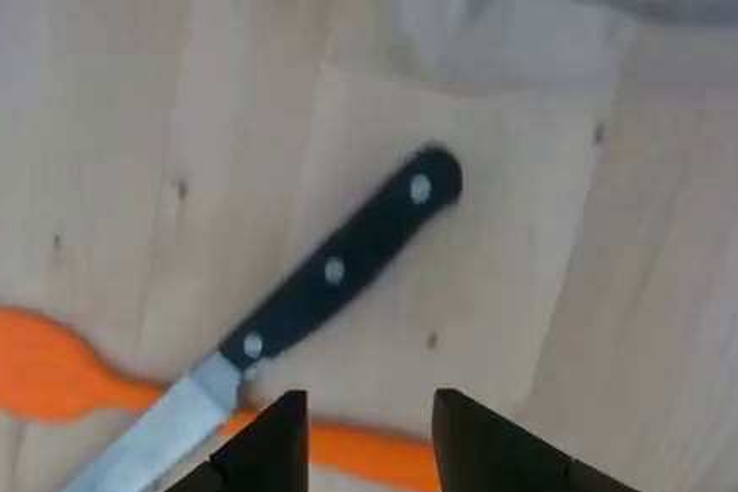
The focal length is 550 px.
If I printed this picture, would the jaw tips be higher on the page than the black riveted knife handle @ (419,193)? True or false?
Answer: false
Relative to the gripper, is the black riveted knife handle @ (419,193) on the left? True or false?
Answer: false
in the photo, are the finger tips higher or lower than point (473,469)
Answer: higher
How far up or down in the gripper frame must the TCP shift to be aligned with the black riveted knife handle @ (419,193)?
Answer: 1.3 inches up
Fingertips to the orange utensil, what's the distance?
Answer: about 5.9 inches
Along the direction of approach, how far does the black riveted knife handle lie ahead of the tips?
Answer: about 2.8 inches
